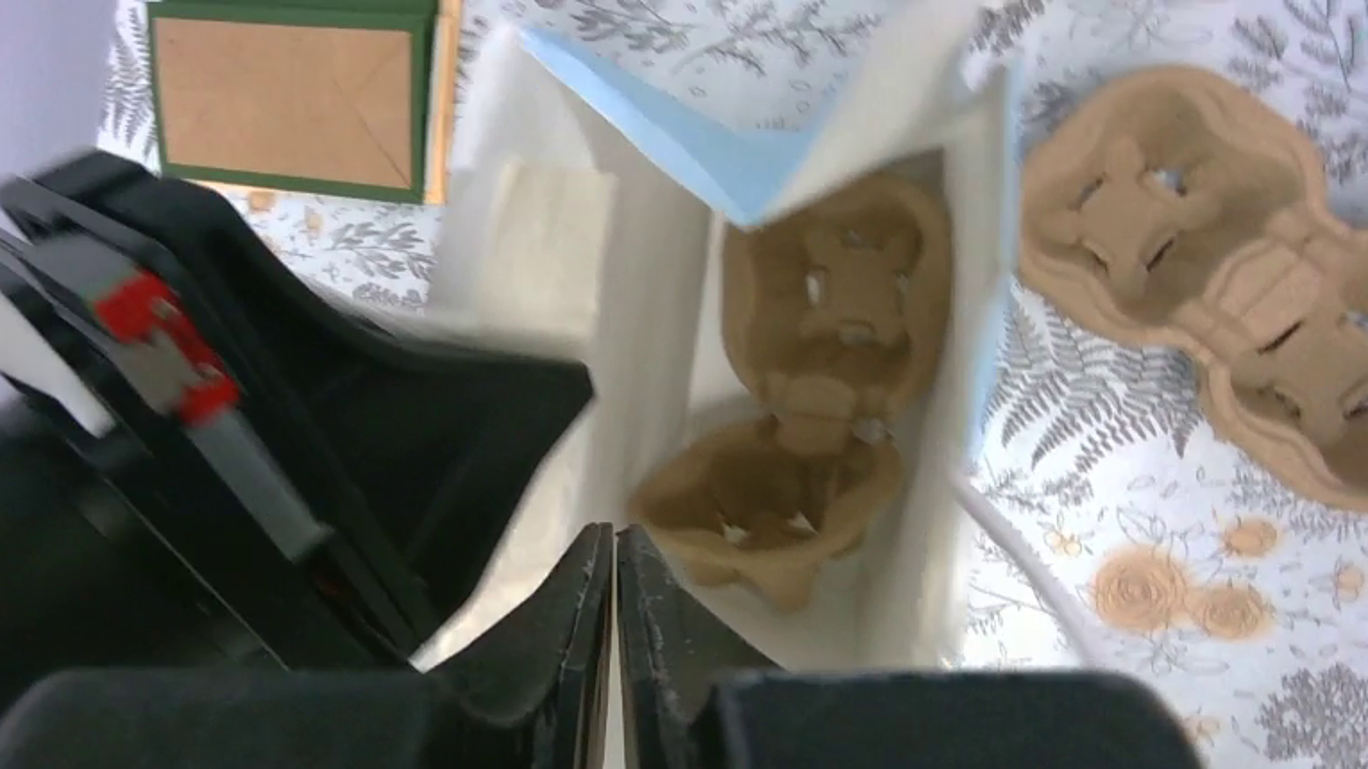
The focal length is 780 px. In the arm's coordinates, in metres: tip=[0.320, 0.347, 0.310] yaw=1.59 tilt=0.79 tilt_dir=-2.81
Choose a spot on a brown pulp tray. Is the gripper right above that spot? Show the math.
Brown pulp tray: pixel (1191, 254)
Where the gripper would land: (779, 404)
Error right in the picture ≈ 0.186 m
Error up in the picture ≈ 0.073 m
Picture right, in the arm's axes = (cos(yaw), sin(yaw)) = (cos(1.59), sin(1.59)) = (-0.019, 1.000)
Picture up, in the arm's axes = (-sin(yaw), cos(yaw)) = (-1.000, -0.019)
Move = error right · picture right + error up · picture up = 0.186 · (-0.019, 1.000) + 0.073 · (-1.000, -0.019) = (-0.077, 0.185) m
Target = tip + move = (0.320, 0.347) + (-0.077, 0.185) = (0.243, 0.532) m
Length of the move = √((-0.077)² + 0.185²) = 0.200 m
Lined up (within 0.02 m)? 0.200 ≥ 0.02, so no
